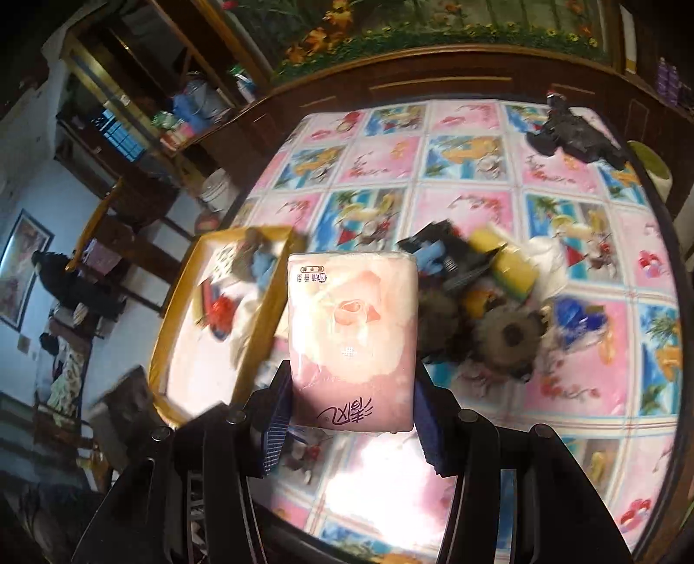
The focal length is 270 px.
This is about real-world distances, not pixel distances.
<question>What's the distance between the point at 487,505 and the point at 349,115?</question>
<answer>736 millimeters</answer>
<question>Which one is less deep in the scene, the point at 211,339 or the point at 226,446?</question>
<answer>The point at 226,446</answer>
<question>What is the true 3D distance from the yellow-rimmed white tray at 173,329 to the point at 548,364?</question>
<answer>592 millimeters</answer>
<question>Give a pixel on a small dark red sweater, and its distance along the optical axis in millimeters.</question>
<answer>Small dark red sweater not visible</answer>
